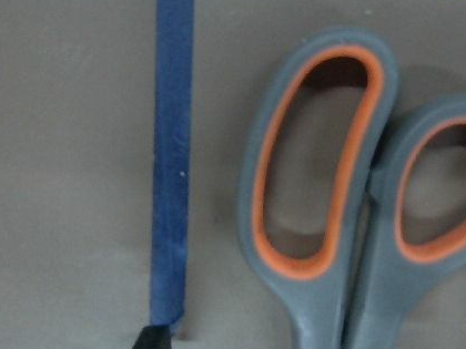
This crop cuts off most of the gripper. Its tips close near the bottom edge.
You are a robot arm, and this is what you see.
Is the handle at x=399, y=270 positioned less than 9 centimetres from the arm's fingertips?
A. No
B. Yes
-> B
